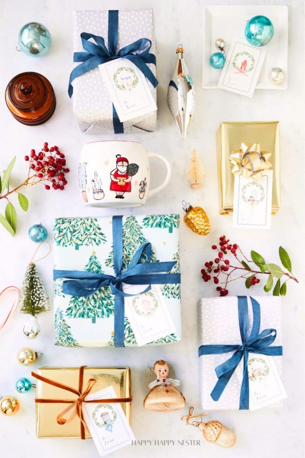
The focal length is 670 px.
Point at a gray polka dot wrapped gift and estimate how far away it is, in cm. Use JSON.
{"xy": [105, 51], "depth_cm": 95.5}
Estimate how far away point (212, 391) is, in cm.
95.6
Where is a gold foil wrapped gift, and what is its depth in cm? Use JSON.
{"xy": [72, 399], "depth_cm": 95.4}
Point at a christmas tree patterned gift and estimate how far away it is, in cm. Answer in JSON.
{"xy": [99, 261], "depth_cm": 94.0}
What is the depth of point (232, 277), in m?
1.021
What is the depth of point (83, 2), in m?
1.042
